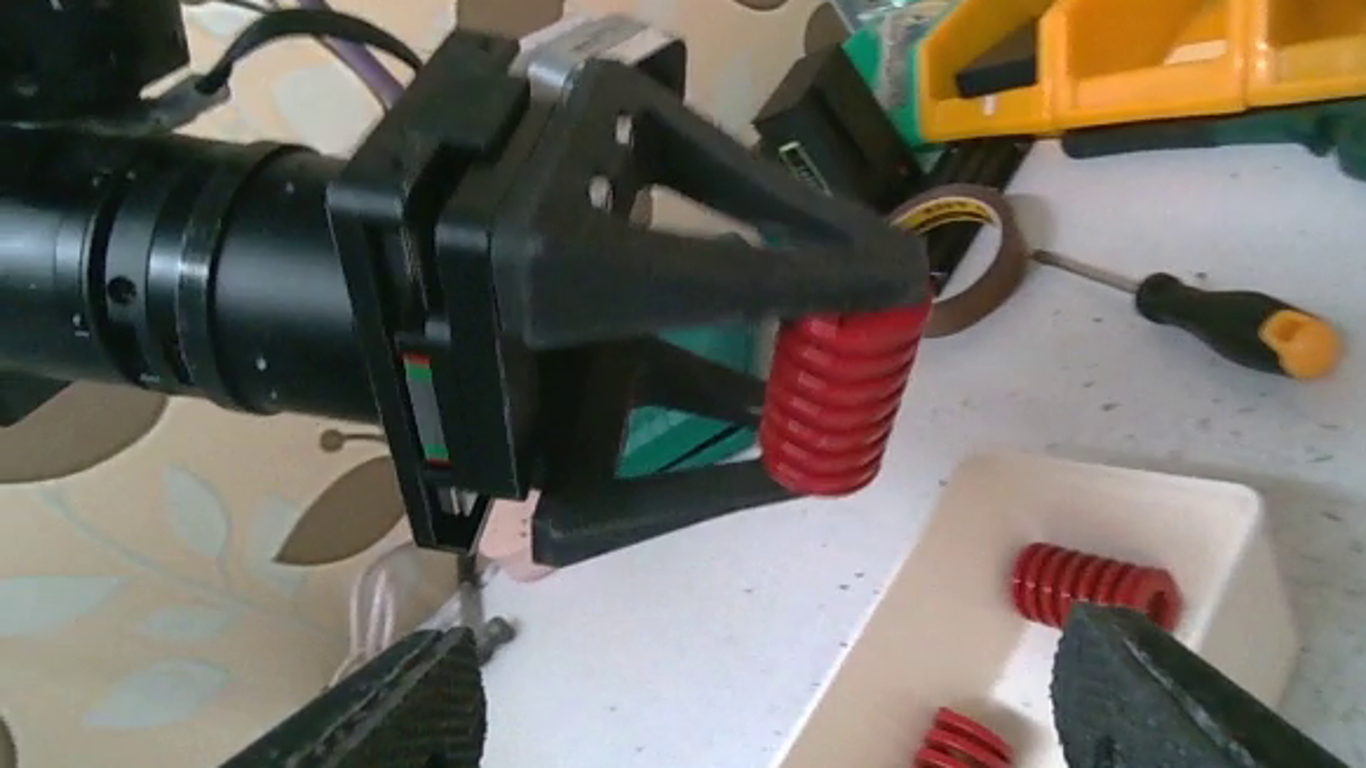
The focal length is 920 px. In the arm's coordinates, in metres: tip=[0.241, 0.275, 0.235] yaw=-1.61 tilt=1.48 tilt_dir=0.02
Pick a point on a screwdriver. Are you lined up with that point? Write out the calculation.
Screwdriver: at (1259, 332)
Going straight down, the gripper lands: below the image
Error right in the image ≈ 0.099 m
Error up in the image ≈ 0.242 m
Image right, in the arm's axes = (cos(yaw), sin(yaw)) = (cos(-1.61), sin(-1.61)) = (-0.039, -0.999)
Image up, in the arm's axes = (-sin(yaw), cos(yaw)) = (0.999, -0.039)
Move = error right · image right + error up · image up = 0.099 · (-0.039, -0.999) + 0.242 · (0.999, -0.039) = (0.238, -0.108) m
New position = tip + move = (0.241, 0.275) + (0.238, -0.108) = (0.479, 0.167) m
Length of the move = √(0.238² + (-0.108)²) = 0.261 m
Lined up (within 0.02 m)? 0.261 ≥ 0.02, so no
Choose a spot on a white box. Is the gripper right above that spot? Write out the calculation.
White box: at (947, 642)
Going straight down, the gripper lands: below the image
Error right in the image ≈ -0.052 m
Error up in the image ≈ 0.157 m
Image right, in the arm's axes = (cos(yaw), sin(yaw)) = (cos(-1.61), sin(-1.61)) = (-0.039, -0.999)
Image up, in the arm's axes = (-sin(yaw), cos(yaw)) = (0.999, -0.039)
Move = error right · image right + error up · image up = -0.052 · (-0.039, -0.999) + 0.157 · (0.999, -0.039) = (0.159, 0.046) m
New position = tip + move = (0.241, 0.275) + (0.159, 0.046) = (0.400, 0.321) m
Length of the move = √(0.159² + 0.046²) = 0.166 m
Lined up (within 0.02 m)? 0.166 ≥ 0.02, so no
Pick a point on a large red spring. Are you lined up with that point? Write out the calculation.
Large red spring: at (841, 367)
Going straight down, the gripper lands: below the image
Error right in the image ≈ 0.002 m
Error up in the image ≈ 0.085 m
Image right, in the arm's axes = (cos(yaw), sin(yaw)) = (cos(-1.61), sin(-1.61)) = (-0.039, -0.999)
Image up, in the arm's axes = (-sin(yaw), cos(yaw)) = (0.999, -0.039)
Move = error right · image right + error up · image up = 0.002 · (-0.039, -0.999) + 0.085 · (0.999, -0.039) = (0.085, -0.005) m
New position = tip + move = (0.241, 0.275) + (0.085, -0.005) = (0.326, 0.270) m
Length of the move = √(0.085² + (-0.005)²) = 0.085 m
Lined up (within 0.02 m)? 0.085 ≥ 0.02, so no
